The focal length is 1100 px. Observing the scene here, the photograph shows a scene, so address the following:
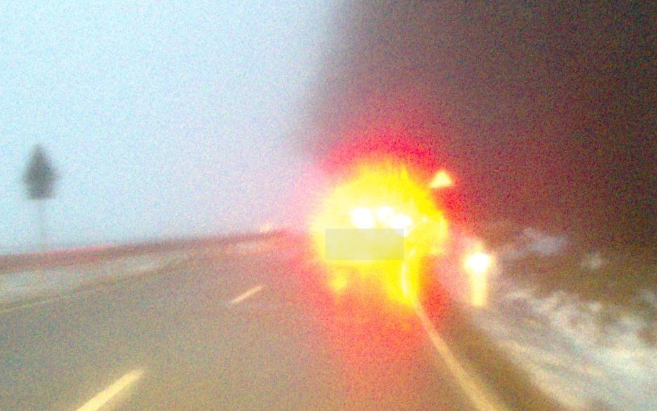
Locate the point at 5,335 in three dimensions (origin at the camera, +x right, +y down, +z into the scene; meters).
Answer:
(-3.89, 1.49, 13.09)

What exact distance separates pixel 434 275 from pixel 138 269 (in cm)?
822

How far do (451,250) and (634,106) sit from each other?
16.0ft

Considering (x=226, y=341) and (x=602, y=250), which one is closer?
(x=226, y=341)

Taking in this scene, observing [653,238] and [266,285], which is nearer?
[653,238]

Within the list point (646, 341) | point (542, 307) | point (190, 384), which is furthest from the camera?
point (542, 307)

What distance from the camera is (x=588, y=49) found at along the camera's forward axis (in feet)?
68.4

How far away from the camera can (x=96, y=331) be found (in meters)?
13.7

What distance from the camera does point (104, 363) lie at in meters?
10.9

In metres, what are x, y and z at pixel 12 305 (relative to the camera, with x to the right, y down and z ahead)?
(-4.90, 1.47, 16.90)

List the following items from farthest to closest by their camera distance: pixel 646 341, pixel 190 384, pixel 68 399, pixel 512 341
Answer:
pixel 646 341 > pixel 512 341 > pixel 190 384 > pixel 68 399

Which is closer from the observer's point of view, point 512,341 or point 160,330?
point 512,341

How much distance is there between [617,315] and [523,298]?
4.75m

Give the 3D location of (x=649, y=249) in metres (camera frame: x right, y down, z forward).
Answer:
(5.60, 0.73, 19.30)

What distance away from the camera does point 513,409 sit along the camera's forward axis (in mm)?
8431

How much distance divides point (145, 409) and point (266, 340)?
14.6ft

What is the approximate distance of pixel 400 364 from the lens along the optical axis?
10.8 m

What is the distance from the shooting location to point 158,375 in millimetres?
10063

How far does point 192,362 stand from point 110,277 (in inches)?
515

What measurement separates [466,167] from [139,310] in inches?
1077

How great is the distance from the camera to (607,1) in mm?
20172

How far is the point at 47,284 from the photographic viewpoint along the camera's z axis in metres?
21.1

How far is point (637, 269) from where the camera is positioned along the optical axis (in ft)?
61.6
